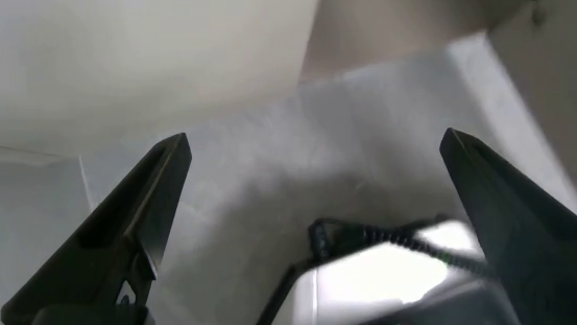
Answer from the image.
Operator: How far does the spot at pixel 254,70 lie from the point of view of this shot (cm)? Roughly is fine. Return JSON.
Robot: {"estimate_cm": 40}
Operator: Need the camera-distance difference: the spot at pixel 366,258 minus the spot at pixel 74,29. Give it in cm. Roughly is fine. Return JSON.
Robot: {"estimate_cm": 20}
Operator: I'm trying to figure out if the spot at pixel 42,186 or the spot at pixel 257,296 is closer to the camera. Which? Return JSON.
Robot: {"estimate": "spot at pixel 42,186"}
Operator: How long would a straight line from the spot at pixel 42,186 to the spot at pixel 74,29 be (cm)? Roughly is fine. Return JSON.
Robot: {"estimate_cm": 41}
